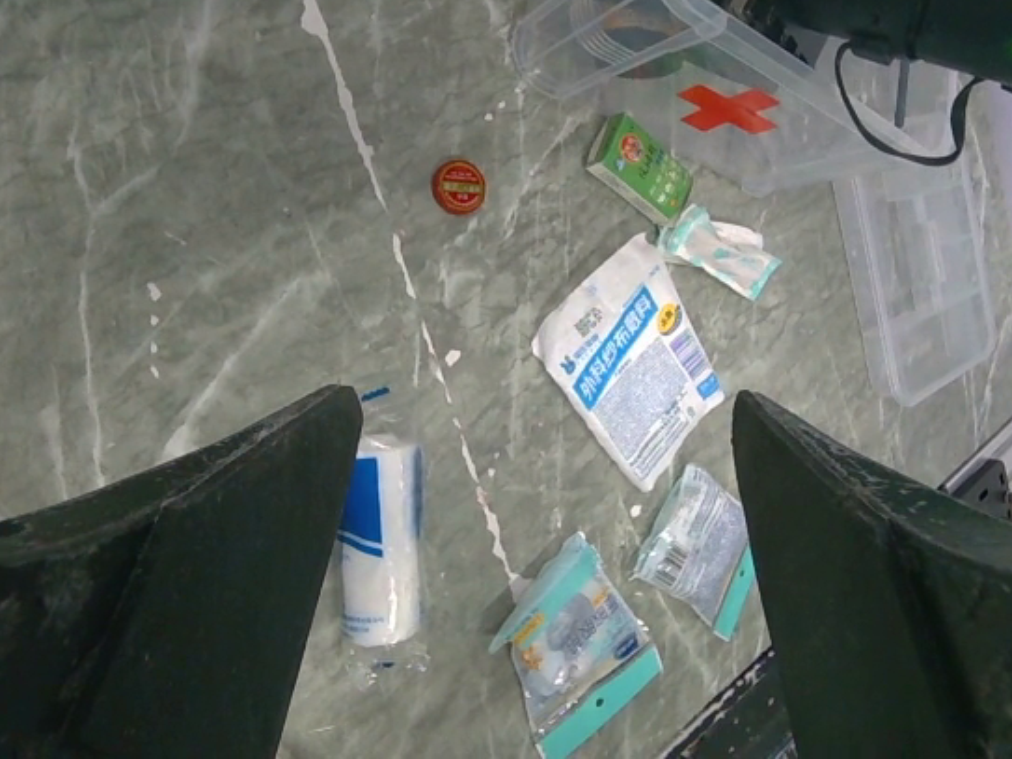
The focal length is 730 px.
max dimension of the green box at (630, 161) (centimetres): 6.2
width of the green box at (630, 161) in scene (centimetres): 3.6
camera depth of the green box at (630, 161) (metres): 0.393
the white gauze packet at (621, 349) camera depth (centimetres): 38.8
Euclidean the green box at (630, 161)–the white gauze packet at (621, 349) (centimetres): 10.1
